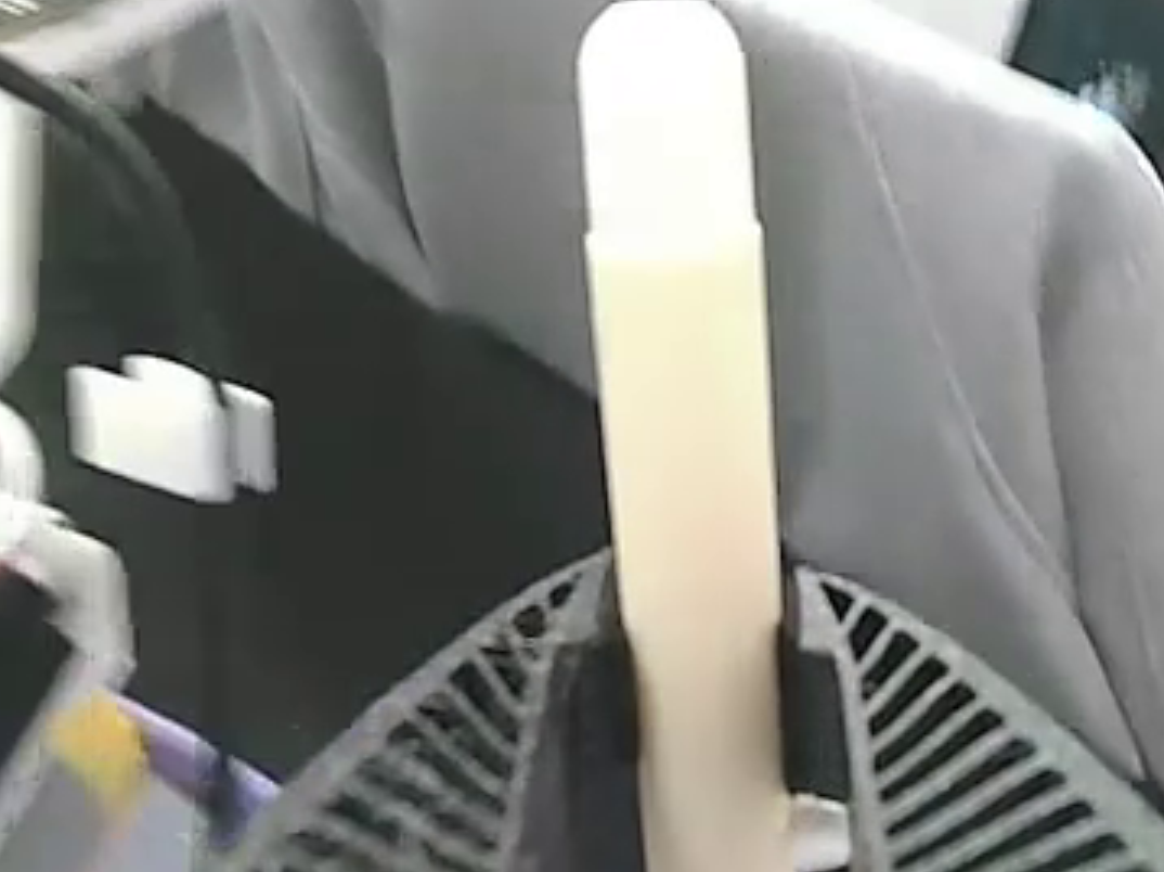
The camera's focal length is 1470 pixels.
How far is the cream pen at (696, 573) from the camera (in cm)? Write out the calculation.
Actual span: about 1.3 cm
Edges: (615, 580), (777, 567)
Span in the image = sqrt((777 - 615)^2 + (580 - 567)^2) = 163 px
Depth = focal length * actual span / span in the image = 1470 * 1.3 / 163 = 11.7 cm
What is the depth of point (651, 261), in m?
0.112
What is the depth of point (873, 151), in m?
0.459
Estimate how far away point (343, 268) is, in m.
0.619
